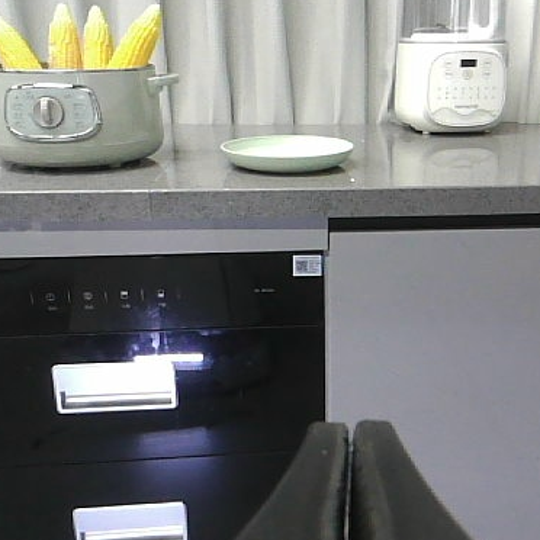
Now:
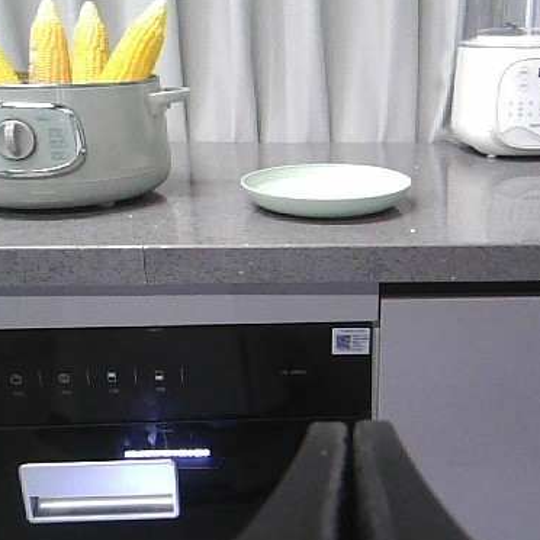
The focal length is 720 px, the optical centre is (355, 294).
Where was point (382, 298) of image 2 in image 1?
[330, 231]
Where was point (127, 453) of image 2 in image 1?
[136, 357]
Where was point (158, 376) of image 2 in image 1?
[160, 294]
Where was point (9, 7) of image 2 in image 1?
[19, 11]
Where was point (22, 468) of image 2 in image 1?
[54, 368]
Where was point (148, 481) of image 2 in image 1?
[152, 379]
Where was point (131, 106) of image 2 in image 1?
[134, 87]
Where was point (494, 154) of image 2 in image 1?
[427, 131]
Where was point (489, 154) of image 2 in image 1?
[424, 131]
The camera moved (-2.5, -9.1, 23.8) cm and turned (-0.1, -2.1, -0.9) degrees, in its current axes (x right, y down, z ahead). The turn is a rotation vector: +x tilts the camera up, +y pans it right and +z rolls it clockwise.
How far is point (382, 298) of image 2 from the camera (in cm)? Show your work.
In image 1: (330, 231)
Lens distortion: small
Without the rotation = (330, 231) rotated by (0.1, 2.1, 0.9) degrees = (357, 230)
Shift in y = 230 - 298 = -68 px
Pixels from centre = 230 - 294 = -64 px
Depth = (focal length * move down - pixels from centre * move ahead) / shift = (720 * (-9.1) - (-64) * 23.8) / (-68) = (-6552 - (-1523.2)) / (-68) = -5028.8 / (-68) = 74.0 cm
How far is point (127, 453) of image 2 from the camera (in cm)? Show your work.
In image 1: (136, 357)
Lens distortion: small
Without the rotation = (136, 357) rotated by (0.1, 2.1, 0.9) degrees = (164, 352)
Shift in y = 352 - 453 = -101 px
Pixels from centre = 352 - 294 = 58 px
Depth = (focal length * move down - pixels from centre * move ahead) / shift = (720 * (-9.1) - 58 * 23.8) / (-101) = (-6552 - 1380.4) / (-101) = -7932.4 / (-101) = 78.5 cm
